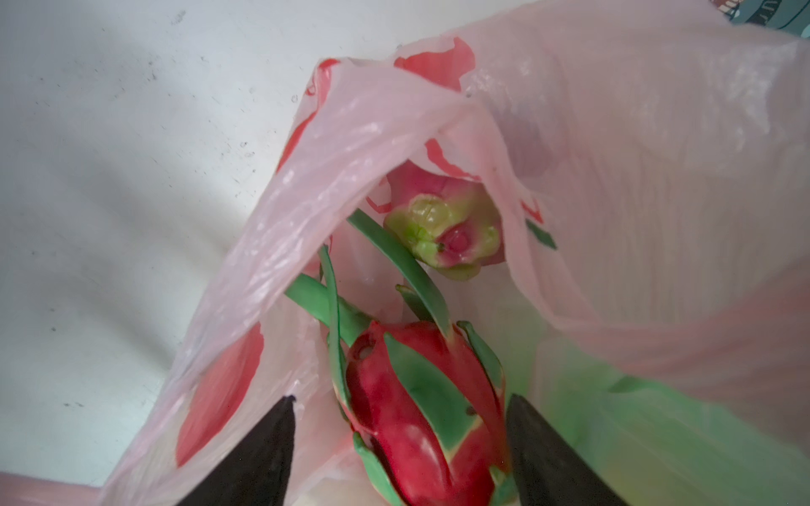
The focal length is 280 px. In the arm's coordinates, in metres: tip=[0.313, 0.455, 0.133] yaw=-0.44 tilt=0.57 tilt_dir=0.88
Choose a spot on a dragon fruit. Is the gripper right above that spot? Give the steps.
Dragon fruit: pixel (443, 218)
Spot straight below the gripper: (375, 336)
Error right in the image ≈ 0.028 m
Error up in the image ≈ 0.069 m
Image right, in the arm's axes = (cos(yaw), sin(yaw)) = (cos(-0.44), sin(-0.44)) = (0.905, -0.426)
Image up, in the arm's axes = (-sin(yaw), cos(yaw)) = (0.426, 0.905)
Move = error right · image right + error up · image up = 0.028 · (0.905, -0.426) + 0.069 · (0.426, 0.905) = (0.055, 0.051) m
Goal = tip + move = (0.313, 0.455) + (0.055, 0.051) = (0.368, 0.506) m
Length of the move = √(0.055² + 0.051²) = 0.075 m
Lined up (within 0.02 m)? 0.075 ≥ 0.02, so no
